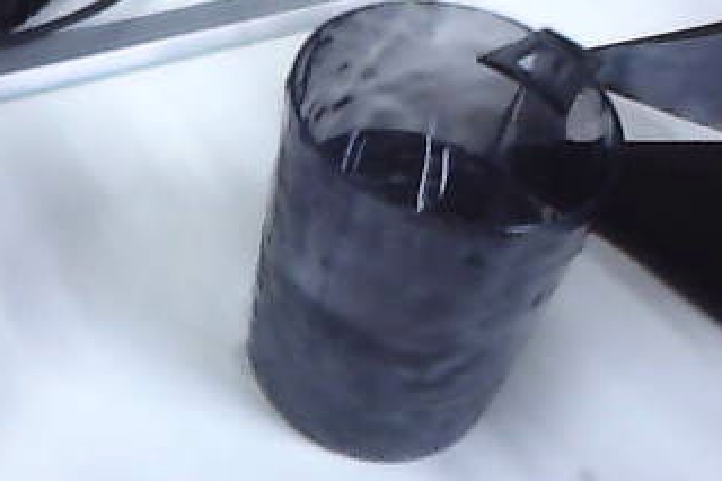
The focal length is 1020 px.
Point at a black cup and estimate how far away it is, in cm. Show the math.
Location: (443, 175)
Opposite edges: (399, 459), (469, 10)
Size in the image = sqrt((469 - 399)^2 + (459 - 10)^2) = 454 px
Actual size ≈ 11.6 cm
Depth = focal length * actual size / size in the image = 1020 * 11.6 / 454 = 26.1 cm
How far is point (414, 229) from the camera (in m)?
0.202
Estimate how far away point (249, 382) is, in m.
0.282
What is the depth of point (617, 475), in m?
0.280
